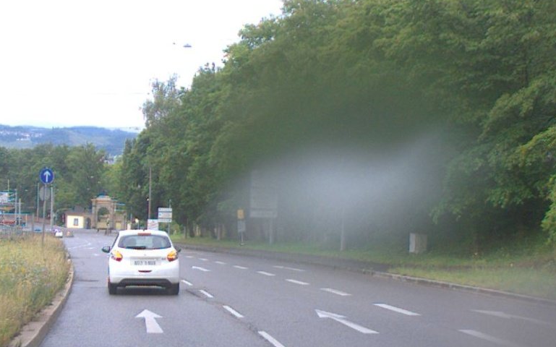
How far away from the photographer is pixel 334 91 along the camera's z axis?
5930cm

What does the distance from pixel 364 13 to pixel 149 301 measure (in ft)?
101

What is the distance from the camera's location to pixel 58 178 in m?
46.6

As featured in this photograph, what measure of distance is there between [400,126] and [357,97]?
9291mm

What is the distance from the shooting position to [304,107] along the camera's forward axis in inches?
2748

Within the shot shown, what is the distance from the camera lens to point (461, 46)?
42.1 metres

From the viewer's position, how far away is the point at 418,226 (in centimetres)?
5400

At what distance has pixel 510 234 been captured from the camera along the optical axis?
45871mm

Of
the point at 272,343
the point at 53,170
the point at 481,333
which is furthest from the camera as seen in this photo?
the point at 53,170

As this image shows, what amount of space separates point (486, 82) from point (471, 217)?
5.31 meters

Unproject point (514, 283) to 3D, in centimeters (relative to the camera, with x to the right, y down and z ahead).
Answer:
(571, 255, 2847)

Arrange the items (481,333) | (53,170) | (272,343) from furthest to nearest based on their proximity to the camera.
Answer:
(53,170) > (481,333) > (272,343)

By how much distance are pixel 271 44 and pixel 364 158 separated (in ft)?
122

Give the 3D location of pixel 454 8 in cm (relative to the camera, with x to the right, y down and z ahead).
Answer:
(637, -569, 4305)

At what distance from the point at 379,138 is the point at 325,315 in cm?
2162

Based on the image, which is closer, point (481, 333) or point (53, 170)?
point (481, 333)

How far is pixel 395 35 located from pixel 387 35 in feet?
1.12

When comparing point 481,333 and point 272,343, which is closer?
point 272,343

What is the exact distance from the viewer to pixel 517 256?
4099cm

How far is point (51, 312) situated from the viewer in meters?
19.6

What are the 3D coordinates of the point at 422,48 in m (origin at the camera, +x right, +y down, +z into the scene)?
(5.26, -4.34, 43.15)

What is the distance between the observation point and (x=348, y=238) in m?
63.7
